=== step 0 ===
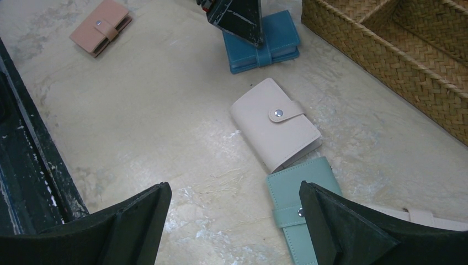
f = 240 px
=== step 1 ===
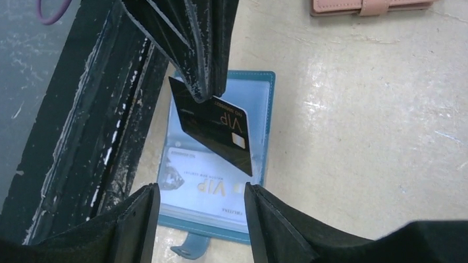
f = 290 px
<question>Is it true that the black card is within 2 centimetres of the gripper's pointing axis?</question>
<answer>yes</answer>
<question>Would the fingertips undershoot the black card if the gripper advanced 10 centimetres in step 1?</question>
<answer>no</answer>
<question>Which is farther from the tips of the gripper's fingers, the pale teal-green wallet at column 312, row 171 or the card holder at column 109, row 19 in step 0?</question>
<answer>the card holder</answer>
